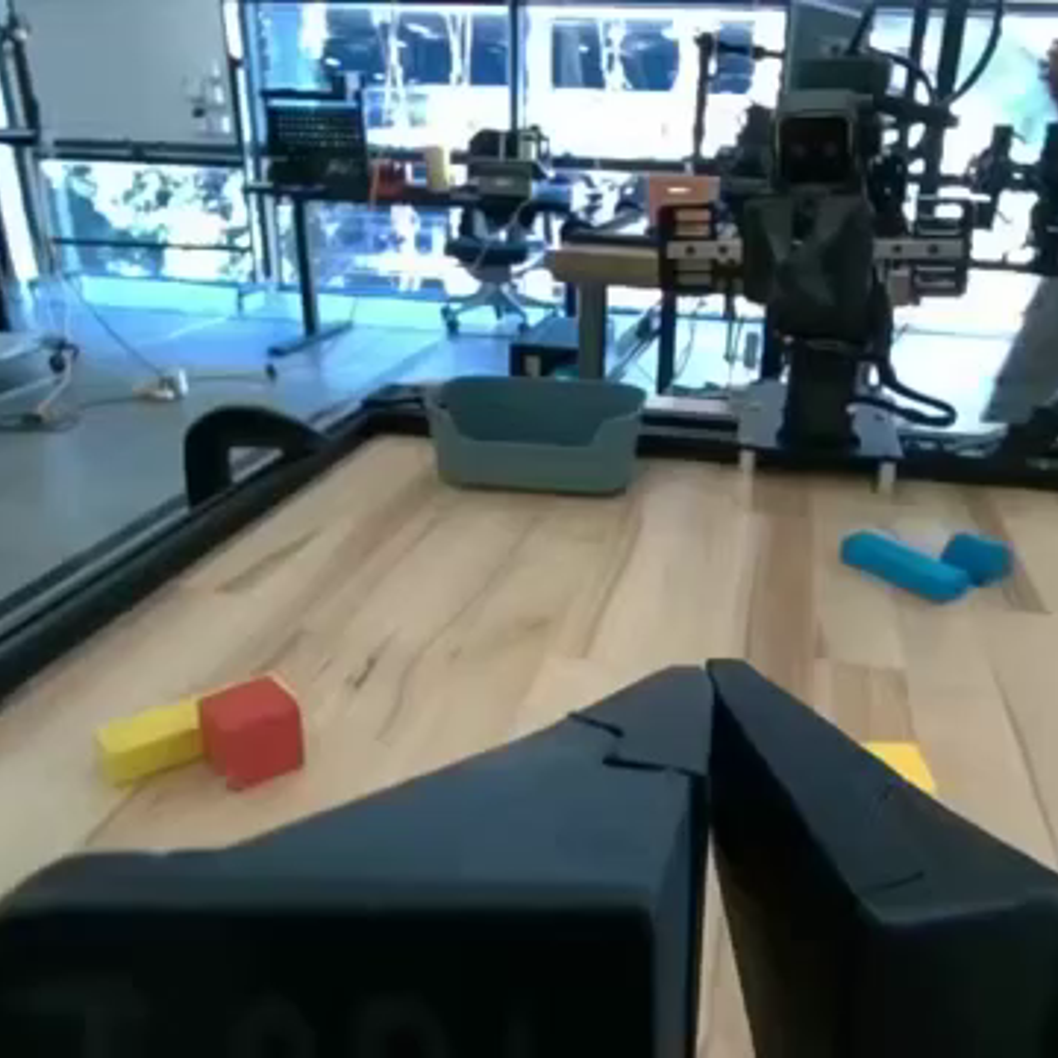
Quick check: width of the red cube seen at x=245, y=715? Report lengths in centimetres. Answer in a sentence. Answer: The real width of the red cube seen at x=245, y=715 is roughly 3.7 cm.
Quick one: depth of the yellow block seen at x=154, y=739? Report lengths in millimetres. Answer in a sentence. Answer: Along the camera's viewing axis, the yellow block seen at x=154, y=739 is 374 mm out.
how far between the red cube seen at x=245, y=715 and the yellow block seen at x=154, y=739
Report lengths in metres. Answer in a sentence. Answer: distance from the red cube seen at x=245, y=715 to the yellow block seen at x=154, y=739 is roughly 0.039 m
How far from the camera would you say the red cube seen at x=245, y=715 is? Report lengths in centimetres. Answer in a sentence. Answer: The distance between the lens and the red cube seen at x=245, y=715 is 37.0 cm.
